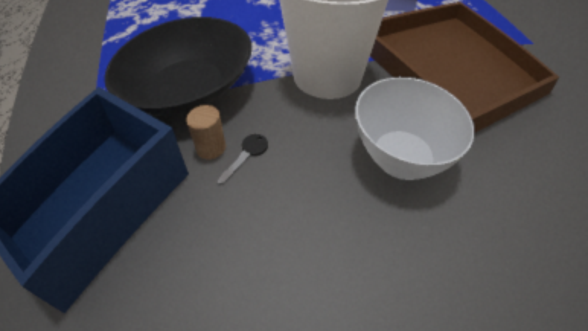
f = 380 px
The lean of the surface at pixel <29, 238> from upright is 90°.
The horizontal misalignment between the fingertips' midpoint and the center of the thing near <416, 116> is 18.2 centimetres.
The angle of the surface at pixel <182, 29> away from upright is 31°.
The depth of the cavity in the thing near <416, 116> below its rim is 4.0 centimetres.
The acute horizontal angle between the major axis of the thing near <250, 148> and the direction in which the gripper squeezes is 48°.
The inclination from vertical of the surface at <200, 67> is 89°.
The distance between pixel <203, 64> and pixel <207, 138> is 11.6 centimetres.
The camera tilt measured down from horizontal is 52°.
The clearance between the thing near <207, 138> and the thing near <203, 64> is 0.7 centimetres.
